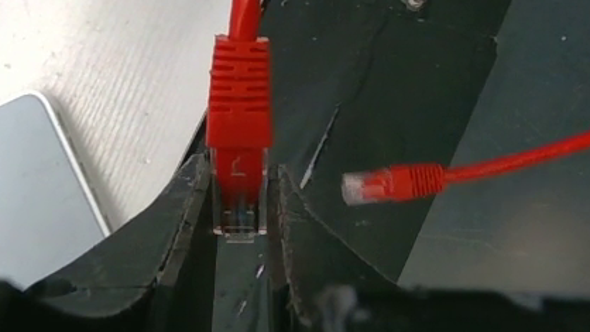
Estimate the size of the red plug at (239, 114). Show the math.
Real size ≈ 3.3 cm
Edge pixels: (239, 41), (239, 202)
Size in pixels = 202 − 41 = 161 px
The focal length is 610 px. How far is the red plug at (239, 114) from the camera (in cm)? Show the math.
Depth = focal length × real size ÷ size in pixels = 610 × 3.3 ÷ 161 = 12.5 cm
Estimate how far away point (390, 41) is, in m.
0.346
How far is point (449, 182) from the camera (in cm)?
33.8
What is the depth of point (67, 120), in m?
0.329
